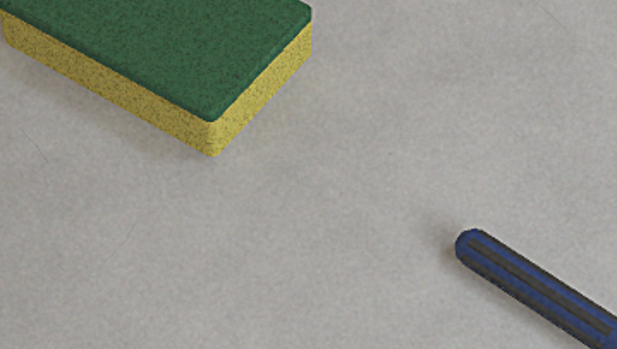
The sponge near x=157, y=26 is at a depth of twenty inches.
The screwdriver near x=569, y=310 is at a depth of eighteen inches.
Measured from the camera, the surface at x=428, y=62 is twenty-one inches away.
